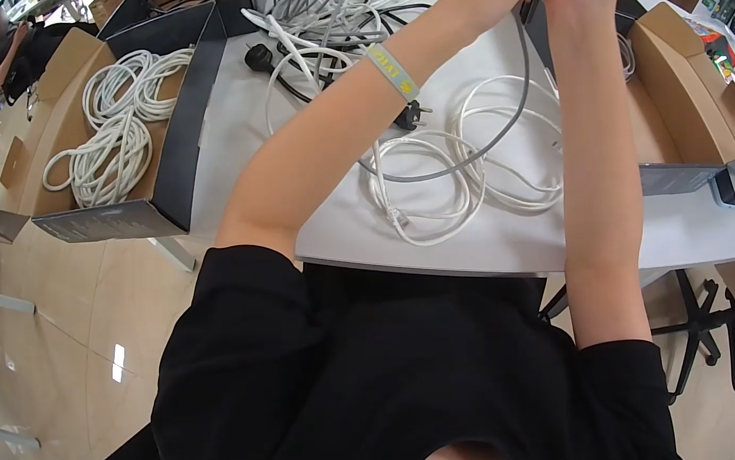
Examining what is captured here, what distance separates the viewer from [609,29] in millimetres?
144

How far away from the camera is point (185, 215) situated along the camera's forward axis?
1.007 ft

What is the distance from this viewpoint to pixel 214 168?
33.3 centimetres

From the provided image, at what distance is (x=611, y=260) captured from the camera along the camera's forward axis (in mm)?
219

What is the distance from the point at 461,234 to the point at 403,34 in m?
0.198

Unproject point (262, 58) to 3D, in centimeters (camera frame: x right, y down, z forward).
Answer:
(-14.6, -22.0, 37.4)

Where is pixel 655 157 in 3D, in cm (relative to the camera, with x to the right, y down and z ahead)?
(40.5, -8.4, 31.6)

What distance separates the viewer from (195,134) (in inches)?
13.50

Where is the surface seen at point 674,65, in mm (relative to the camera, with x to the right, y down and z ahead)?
(515, -250, 304)

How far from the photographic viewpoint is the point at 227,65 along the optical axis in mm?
397

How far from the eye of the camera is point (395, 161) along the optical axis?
0.336 meters

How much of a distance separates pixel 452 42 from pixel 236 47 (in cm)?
37.9

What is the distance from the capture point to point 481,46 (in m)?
0.383

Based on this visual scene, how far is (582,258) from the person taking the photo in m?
0.243

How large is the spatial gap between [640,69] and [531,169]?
355 mm
